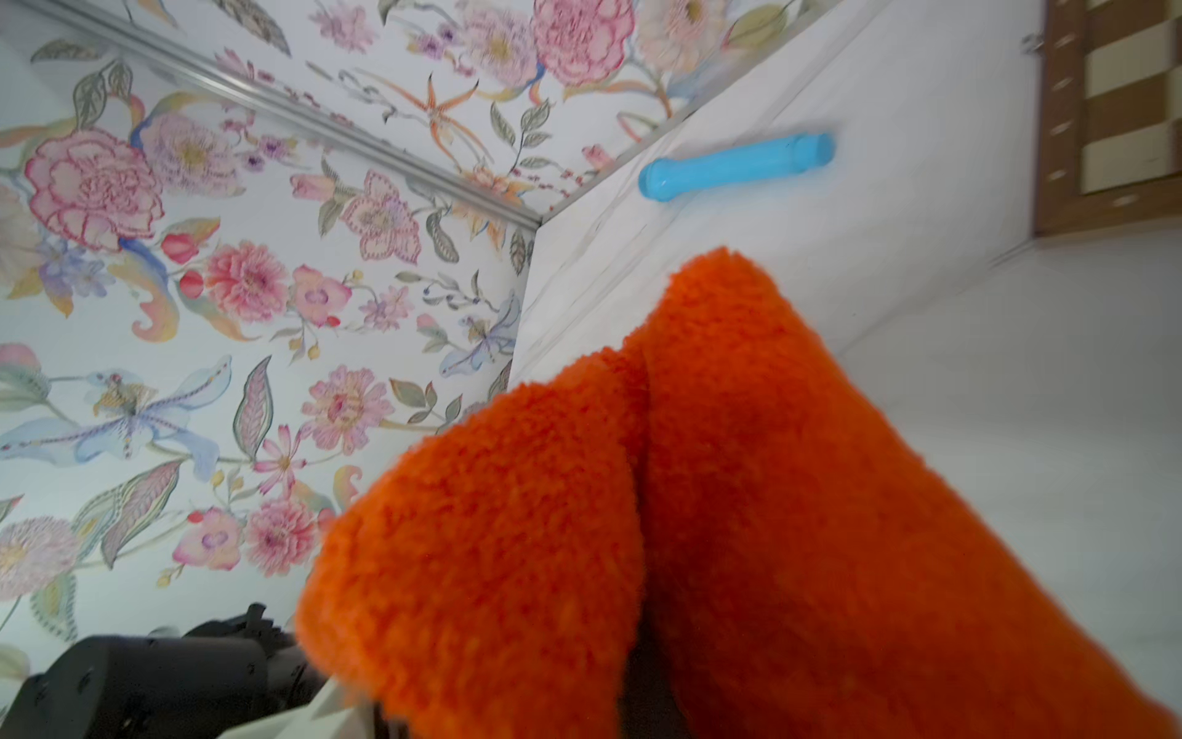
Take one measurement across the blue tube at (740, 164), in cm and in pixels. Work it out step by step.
Actual size ~ 21.5 cm
Edge pixels: (639, 185), (834, 146)
Size in the image = sqrt((834 - 639)**2 + (185 - 146)**2) = 199 px
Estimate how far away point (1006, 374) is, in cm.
23.2
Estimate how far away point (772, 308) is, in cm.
7.7
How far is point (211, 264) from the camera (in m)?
0.69
